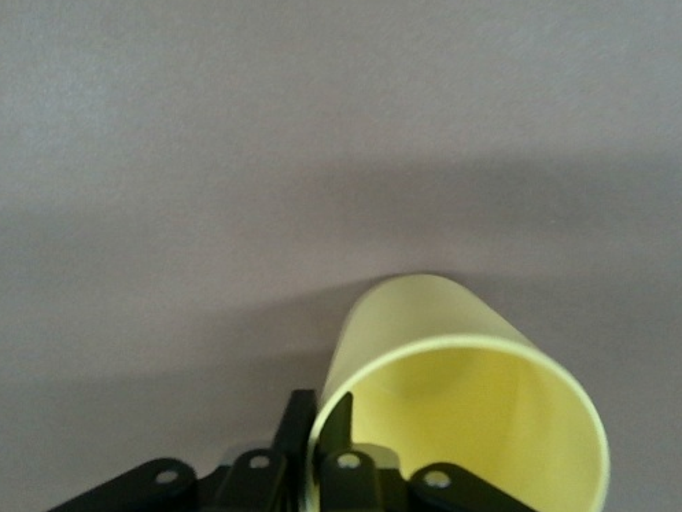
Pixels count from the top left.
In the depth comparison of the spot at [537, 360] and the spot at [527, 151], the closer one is the spot at [537, 360].
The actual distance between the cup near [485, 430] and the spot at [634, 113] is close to 5 in.
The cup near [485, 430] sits 8 in from the camera.
